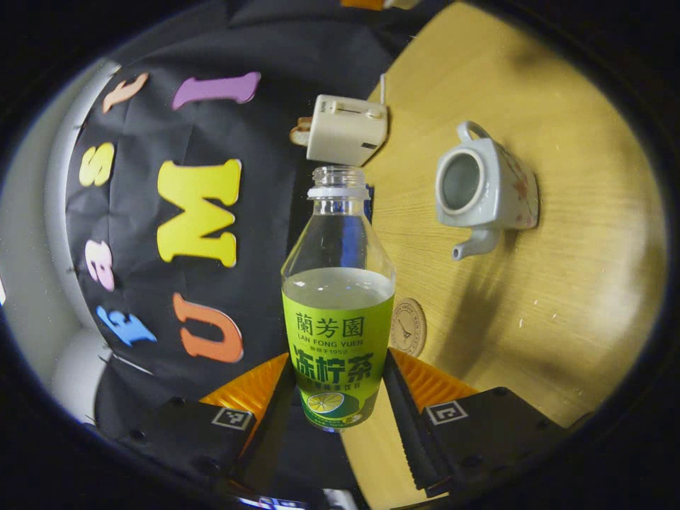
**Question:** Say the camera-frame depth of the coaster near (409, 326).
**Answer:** 27.5 cm

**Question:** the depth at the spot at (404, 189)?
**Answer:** 33.2 cm

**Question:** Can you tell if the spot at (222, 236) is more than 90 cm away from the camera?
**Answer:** no

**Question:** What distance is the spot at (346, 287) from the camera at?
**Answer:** 9.6 cm

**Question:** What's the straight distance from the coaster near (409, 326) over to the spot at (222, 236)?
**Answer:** 53.5 cm

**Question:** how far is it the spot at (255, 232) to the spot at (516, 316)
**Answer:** 59.0 cm

